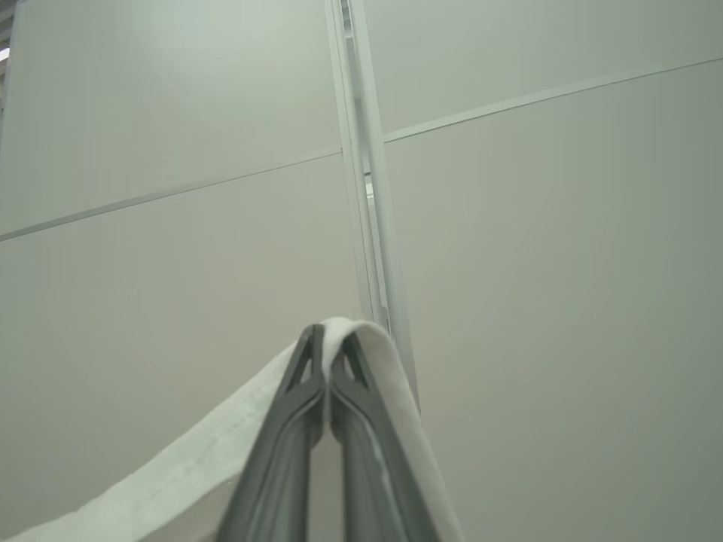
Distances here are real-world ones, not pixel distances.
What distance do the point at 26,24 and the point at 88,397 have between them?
833 millimetres

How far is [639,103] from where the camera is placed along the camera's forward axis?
0.533 meters

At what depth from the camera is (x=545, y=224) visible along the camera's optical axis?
52.5 centimetres

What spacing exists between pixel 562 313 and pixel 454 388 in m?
0.169

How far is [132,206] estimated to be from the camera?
2.059 feet

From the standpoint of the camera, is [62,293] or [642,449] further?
[62,293]

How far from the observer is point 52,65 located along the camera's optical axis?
72.0cm

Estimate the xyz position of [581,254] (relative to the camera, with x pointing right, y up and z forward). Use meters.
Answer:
(0.283, 0.020, 0.511)

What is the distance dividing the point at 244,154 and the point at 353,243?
239 millimetres

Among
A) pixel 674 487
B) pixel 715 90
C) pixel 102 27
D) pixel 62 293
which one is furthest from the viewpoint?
pixel 102 27

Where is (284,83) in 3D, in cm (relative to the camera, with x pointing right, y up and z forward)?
(-12.7, 30.4, 61.8)

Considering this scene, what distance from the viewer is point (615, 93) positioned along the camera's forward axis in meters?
0.540

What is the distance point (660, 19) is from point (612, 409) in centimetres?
53.5

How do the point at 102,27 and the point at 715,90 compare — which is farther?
the point at 102,27

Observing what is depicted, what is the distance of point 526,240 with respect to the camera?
0.525 meters

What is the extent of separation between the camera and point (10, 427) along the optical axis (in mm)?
591

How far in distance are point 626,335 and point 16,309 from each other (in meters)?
0.995

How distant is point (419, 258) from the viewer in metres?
0.544

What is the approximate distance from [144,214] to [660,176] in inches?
30.13

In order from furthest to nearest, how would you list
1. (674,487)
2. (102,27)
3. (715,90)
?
(102,27)
(715,90)
(674,487)

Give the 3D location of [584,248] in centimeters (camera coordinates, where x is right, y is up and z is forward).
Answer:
(28.7, 2.8, 51.2)

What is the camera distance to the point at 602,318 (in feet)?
1.616

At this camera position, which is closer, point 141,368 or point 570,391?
point 570,391
